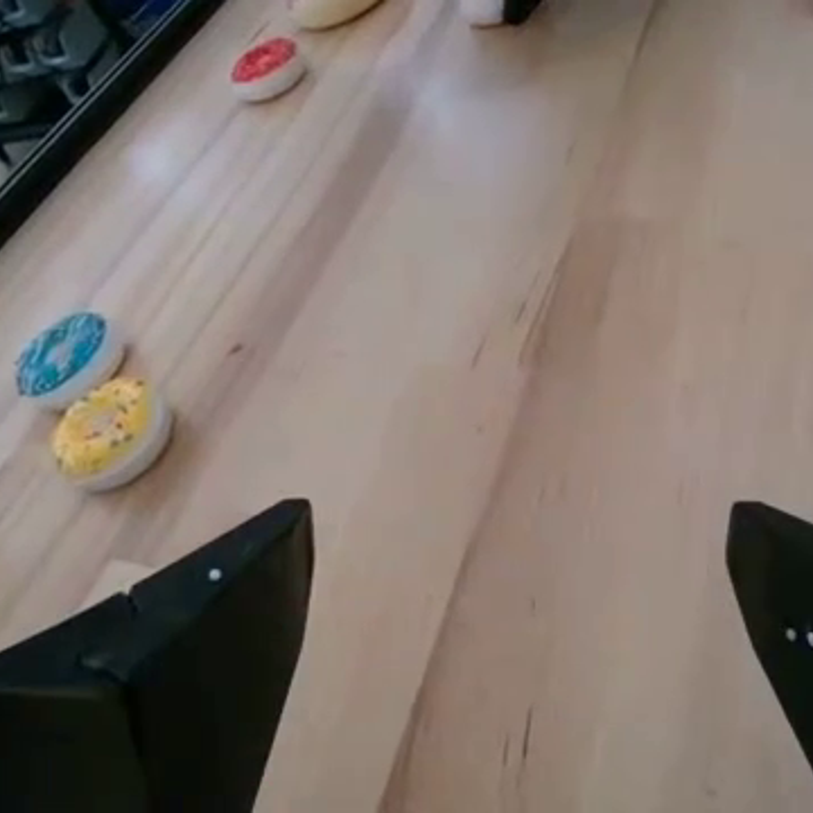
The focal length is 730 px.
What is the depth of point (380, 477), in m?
0.233
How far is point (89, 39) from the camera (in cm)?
272.9
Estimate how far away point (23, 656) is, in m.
0.062
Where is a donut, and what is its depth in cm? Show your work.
Position in the image: (116, 427)
Endpoints: (69, 477), (154, 393)
Span in the image = sqrt((154 - 69)^2 + (477 - 393)^2) = 120 px
Real span ≈ 4.3 cm
Depth = focal length * real span / span in the image = 730 * 4.3 / 120 = 26.2 cm
